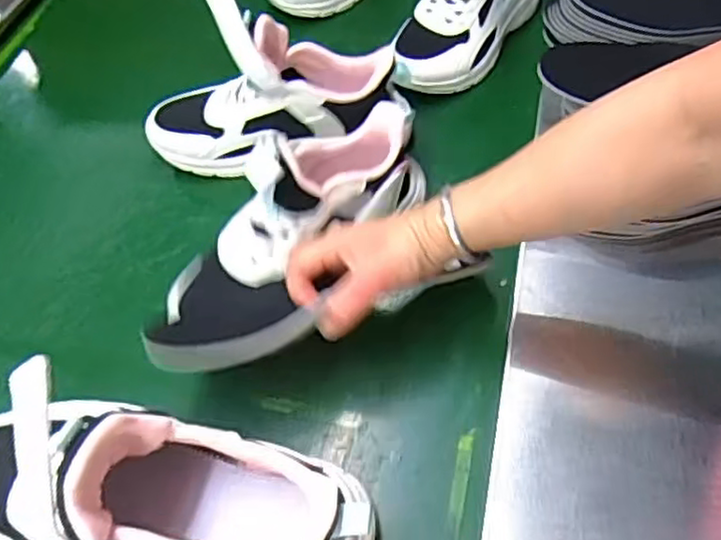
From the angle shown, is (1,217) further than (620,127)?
Yes

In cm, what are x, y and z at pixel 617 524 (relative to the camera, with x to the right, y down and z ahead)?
(16.6, 16.1, 43.5)

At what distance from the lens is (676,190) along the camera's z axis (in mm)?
350

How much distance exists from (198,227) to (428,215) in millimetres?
246

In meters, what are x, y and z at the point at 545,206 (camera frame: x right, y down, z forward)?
(0.113, -0.039, 0.394)

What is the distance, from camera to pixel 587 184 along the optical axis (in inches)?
14.69

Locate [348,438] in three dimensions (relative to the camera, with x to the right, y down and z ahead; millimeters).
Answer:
(-5, 116, 502)

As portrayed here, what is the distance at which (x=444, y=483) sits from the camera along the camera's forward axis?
48.0cm

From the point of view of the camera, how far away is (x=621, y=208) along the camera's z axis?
14.81 inches

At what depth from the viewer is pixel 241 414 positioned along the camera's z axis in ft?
1.695

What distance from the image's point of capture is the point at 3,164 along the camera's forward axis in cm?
63.7

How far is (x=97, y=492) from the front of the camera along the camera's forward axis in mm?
411

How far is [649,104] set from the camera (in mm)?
340

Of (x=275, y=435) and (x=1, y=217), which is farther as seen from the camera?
(x=1, y=217)

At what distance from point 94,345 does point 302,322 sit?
0.199 meters

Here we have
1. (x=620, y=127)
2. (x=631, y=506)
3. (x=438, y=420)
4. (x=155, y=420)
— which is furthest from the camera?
(x=438, y=420)

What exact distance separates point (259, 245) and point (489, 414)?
0.689 feet

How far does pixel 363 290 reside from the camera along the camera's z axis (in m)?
0.438

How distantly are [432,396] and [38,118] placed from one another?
44.6 centimetres

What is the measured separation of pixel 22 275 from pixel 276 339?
273 millimetres

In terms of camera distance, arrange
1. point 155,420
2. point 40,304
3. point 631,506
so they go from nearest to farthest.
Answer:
point 155,420 < point 631,506 < point 40,304

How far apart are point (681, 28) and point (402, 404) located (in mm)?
414

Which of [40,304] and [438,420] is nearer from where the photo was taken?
[438,420]
